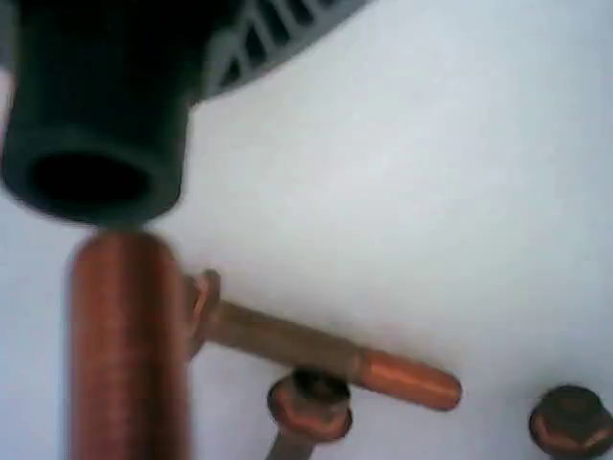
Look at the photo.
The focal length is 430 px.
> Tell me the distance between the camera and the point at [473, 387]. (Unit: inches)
about 7.3 inches
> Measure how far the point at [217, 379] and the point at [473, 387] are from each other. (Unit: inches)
about 4.3 inches
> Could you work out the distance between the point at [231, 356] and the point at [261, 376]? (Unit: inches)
about 0.6 inches
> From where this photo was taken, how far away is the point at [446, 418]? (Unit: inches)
about 7.1 inches
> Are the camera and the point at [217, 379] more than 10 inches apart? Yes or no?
no
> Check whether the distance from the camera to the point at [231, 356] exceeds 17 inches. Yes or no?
no
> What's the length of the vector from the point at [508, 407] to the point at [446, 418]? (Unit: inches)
about 1.0 inches
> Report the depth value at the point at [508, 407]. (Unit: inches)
about 7.1 inches
